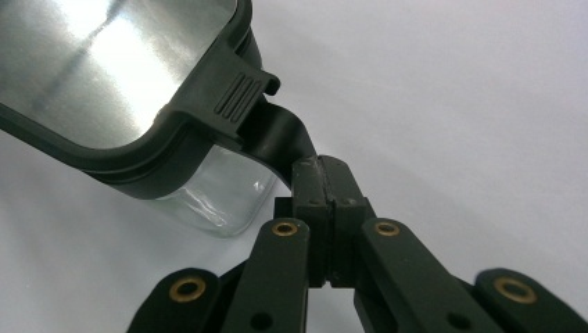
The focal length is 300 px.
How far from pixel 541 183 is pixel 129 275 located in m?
0.211

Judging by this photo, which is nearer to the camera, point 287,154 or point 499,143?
point 287,154

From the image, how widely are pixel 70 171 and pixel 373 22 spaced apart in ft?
0.756

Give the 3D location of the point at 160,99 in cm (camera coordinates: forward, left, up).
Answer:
(9.0, 4.0, 2.1)

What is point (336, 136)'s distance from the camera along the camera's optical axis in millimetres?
173

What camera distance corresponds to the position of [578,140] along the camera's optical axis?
144 mm

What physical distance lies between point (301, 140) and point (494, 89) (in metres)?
0.138

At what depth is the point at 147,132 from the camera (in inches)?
3.46

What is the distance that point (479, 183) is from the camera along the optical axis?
0.145 m

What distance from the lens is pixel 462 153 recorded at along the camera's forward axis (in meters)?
0.154

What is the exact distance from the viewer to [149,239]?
168mm

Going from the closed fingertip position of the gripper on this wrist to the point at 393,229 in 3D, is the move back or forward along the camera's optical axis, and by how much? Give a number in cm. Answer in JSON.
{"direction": "back", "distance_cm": 4.1}

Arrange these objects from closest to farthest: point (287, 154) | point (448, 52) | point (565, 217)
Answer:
point (287, 154)
point (565, 217)
point (448, 52)

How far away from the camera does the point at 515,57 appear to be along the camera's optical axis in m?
0.171

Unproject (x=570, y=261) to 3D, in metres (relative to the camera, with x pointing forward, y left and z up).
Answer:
(0.124, -0.115, -0.039)

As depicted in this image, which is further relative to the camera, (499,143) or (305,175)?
(499,143)

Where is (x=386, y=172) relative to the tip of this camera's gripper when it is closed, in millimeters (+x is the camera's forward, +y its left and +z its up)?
(45, -40, 5)

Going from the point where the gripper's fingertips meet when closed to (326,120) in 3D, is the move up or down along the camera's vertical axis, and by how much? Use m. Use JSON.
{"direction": "up", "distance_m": 0.036}

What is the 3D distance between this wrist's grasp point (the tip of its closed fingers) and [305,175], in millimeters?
26

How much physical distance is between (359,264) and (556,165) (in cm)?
12.9

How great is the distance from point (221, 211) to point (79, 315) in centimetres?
9.0

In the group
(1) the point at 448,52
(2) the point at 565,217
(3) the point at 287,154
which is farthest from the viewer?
(1) the point at 448,52

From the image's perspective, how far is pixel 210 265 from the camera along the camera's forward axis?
154 mm

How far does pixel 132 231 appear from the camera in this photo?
0.172m

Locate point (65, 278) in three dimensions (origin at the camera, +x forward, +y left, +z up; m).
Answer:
(0.168, 0.127, -0.062)

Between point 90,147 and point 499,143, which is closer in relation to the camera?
point 90,147

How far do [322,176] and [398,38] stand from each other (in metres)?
0.150
